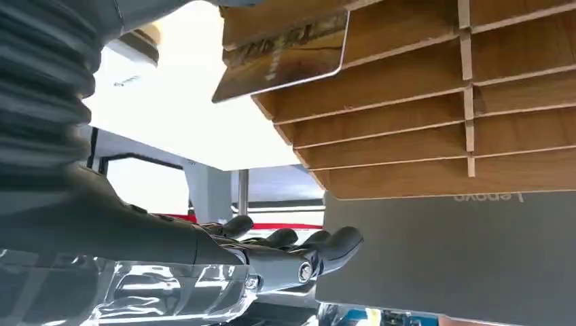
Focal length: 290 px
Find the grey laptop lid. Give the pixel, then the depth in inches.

(449, 251), 11.9 in

